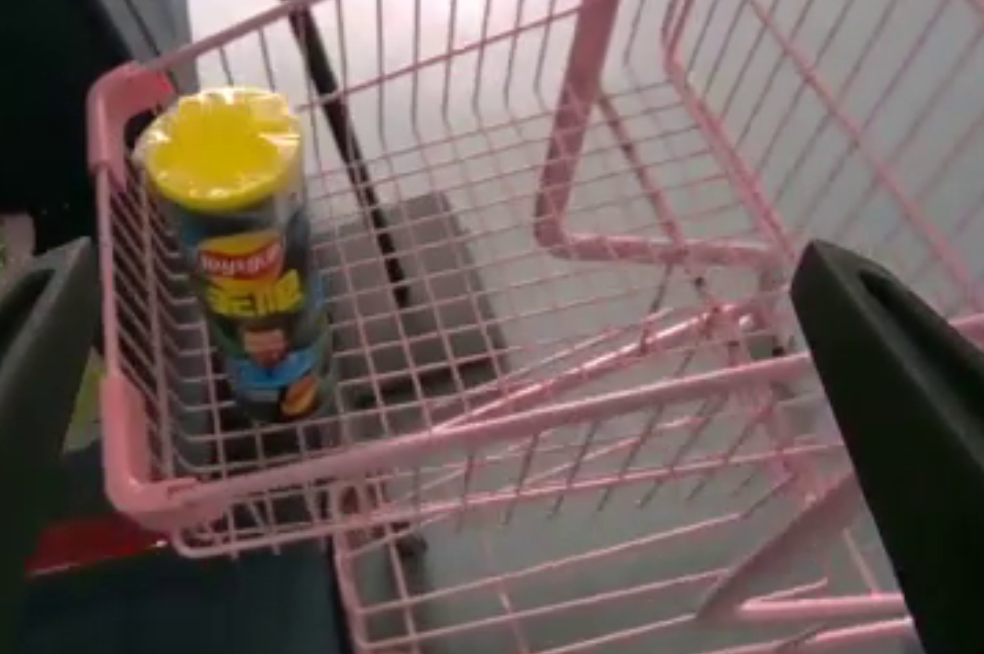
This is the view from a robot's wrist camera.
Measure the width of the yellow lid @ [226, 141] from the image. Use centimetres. Around 6.9 centimetres.
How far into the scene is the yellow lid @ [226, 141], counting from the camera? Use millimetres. Around 394 millimetres.
